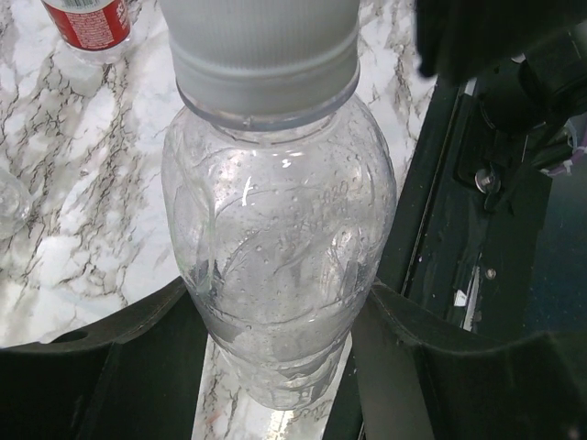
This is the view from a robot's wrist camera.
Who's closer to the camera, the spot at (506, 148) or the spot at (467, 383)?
The spot at (467, 383)
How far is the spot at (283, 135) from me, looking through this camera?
Around 6.0 centimetres
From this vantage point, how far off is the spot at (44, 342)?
Around 27.3 centimetres
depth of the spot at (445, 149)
Around 38.9 centimetres
